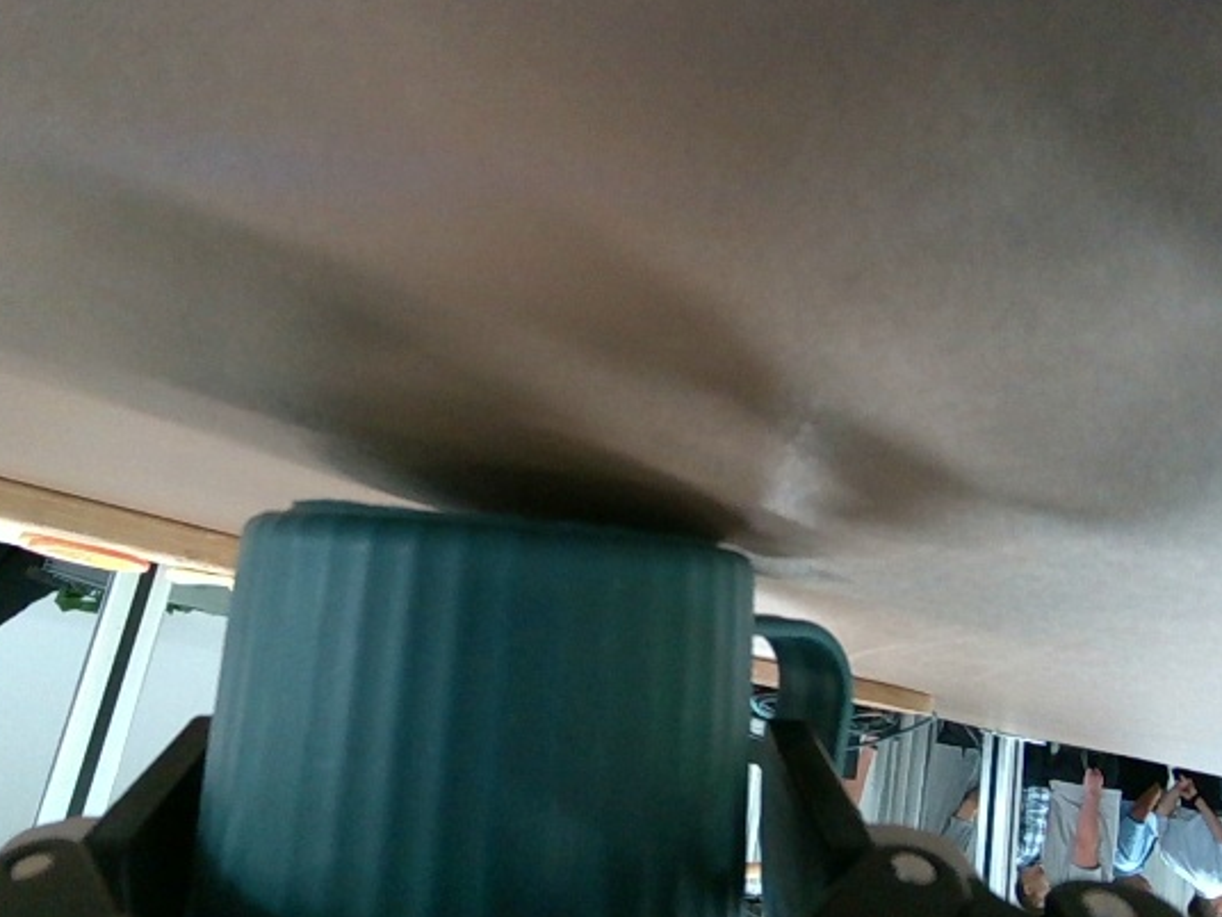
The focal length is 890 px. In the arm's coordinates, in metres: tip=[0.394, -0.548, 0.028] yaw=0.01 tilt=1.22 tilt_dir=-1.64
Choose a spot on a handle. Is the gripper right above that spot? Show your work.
Handle: at (808, 667)
Where the gripper would land: (553, 518)
Error right in the image ≈ 0.054 m
Error up in the image ≈ -0.002 m
Image right, in the arm's axes = (cos(yaw), sin(yaw)) = (cos(0.01), sin(0.01)) = (1.000, 0.010)
Image up, in the arm's axes = (-sin(yaw), cos(yaw)) = (-0.010, 1.000)
Move = error right * image right + error up * image up = 0.054 * (1.000, 0.010) + (-0.002) * (-0.010, 1.000) = (0.054, -0.001) m
New position = tip + move = (0.394, -0.548) + (0.054, -0.001) = (0.448, -0.549) m
Length of the move = sqrt(0.054^2 + (-0.001)^2) = 0.054 m
Lined up (within 0.02 m)? 0.054 >= 0.02, so no
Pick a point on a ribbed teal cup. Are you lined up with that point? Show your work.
Ribbed teal cup: at (468, 747)
Where the gripper would land: (553, 518)
Error right in the image ≈ -0.001 m
Error up in the image ≈ 0.068 m, ignoring height (the point only appears below the landing spot because of the viewpoint)
Image right, in the arm's axes = (cos(yaw), sin(yaw)) = (cos(0.01), sin(0.01)) = (1.000, 0.010)
Image up, in the arm's axes = (-sin(yaw), cos(yaw)) = (-0.010, 1.000)
Move = error right * image right + error up * image up = -0.001 * (1.000, 0.010) + 0.068 * (-0.010, 1.000) = (-0.002, 0.068) m
New position = tip + move = (0.394, -0.548) + (-0.002, 0.068) = (0.392, -0.480) m
Length of the move = sqrt((-0.002)^2 + 0.068^2) = 0.068 m
Lined up (within 0.02 m)? 0.068 >= 0.02, so no
